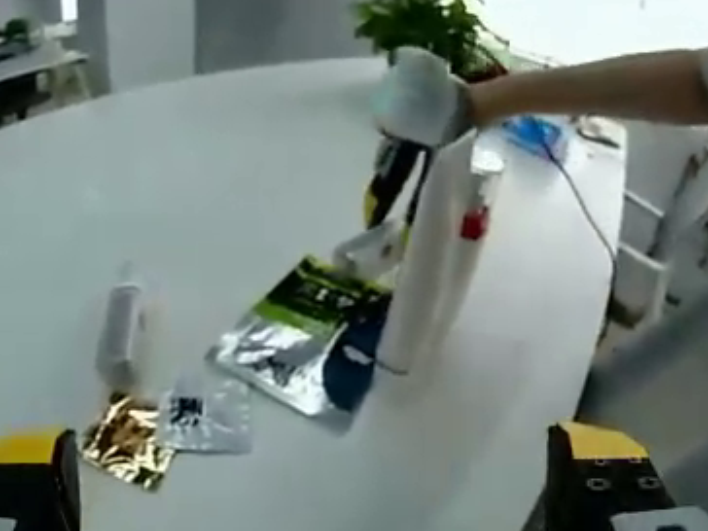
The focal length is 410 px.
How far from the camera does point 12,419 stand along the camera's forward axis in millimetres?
207

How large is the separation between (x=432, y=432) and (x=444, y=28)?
95.9 cm

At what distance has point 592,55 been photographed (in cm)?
172.2

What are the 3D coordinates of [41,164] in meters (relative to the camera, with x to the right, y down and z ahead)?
(-0.517, -0.171, 0.530)

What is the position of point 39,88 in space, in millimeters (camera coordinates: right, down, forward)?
(-2271, -1325, 2177)

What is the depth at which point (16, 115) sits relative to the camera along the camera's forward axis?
2048 millimetres

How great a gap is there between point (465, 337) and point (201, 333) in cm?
22.5

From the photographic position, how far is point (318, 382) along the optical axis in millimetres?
290

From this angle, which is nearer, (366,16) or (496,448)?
(496,448)

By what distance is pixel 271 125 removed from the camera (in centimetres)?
73.8

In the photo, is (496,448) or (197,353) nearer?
(496,448)

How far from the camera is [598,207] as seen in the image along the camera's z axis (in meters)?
0.650

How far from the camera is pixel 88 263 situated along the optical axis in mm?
356

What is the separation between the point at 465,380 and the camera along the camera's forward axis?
313mm

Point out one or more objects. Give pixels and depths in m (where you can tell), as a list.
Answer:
- small clear sachet (212, 419)
- gold sachet (127, 452): 0.216 m
- potted plant (426, 10): 0.890 m
- white bottle (426, 277): 0.222 m
- small white tube (121, 331): 0.265 m

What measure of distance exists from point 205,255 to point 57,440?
12.86 inches

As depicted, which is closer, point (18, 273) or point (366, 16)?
point (18, 273)

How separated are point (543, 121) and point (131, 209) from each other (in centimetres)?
81.0
